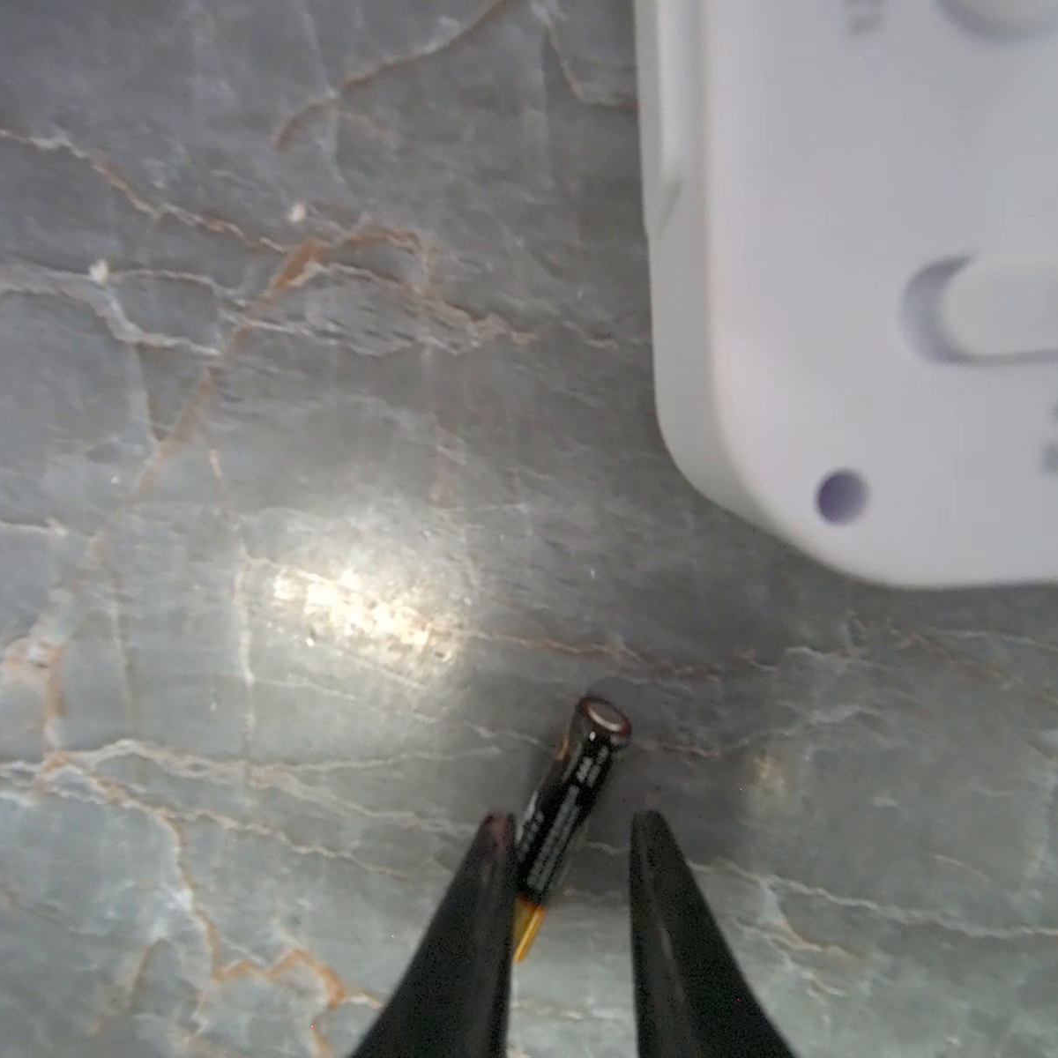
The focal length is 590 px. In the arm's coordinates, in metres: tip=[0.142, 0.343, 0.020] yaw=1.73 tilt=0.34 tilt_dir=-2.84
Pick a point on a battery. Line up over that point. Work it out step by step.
Battery: at (574, 795)
Where the gripper would land: (572, 825)
Offset right in the image ≈ 0.000 m
Offset up in the image ≈ 0.005 m
Image right, in the arm's axes = (cos(yaw), sin(yaw)) = (cos(1.73), sin(1.73)) = (-0.159, 0.987)
Image up, in the arm's axes = (-sin(yaw), cos(yaw)) = (-0.987, -0.159)
Move = offset right × image right + offset up × image up = 0.000 × (-0.159, 0.987) + 0.005 × (-0.987, -0.159) = (-0.005, -0.001) m
New position = tip + move = (0.142, 0.343) + (-0.005, -0.001) = (0.137, 0.342) m
Distance to move = √((-0.005)² + (-0.001)²) = 0.005 m
Already lined up (within 0.02 m)? 0.005 < 0.02, so yes
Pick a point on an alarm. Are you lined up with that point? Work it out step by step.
Alarm: at (1044, 275)
Where the gripper would land: (572, 825)
Offset right in the image ≈ 0.038 m
Offset up in the image ≈ 0.073 m
Image right, in the arm's axes = (cos(yaw), sin(yaw)) = (cos(1.73), sin(1.73)) = (-0.159, 0.987)
Image up, in the arm's axes = (-sin(yaw), cos(yaw)) = (-0.987, -0.159)
Move = offset right × image right + offset up × image up = 0.038 × (-0.159, 0.987) + 0.073 × (-0.987, -0.159) = (-0.078, 0.026) m
New position = tip + move = (0.142, 0.343) + (-0.078, 0.026) = (0.064, 0.369) m
Distance to move = √((-0.078)² + 0.026²) = 0.082 m
Lined up (within 0.02 m)? 0.082 ≥ 0.02, so no
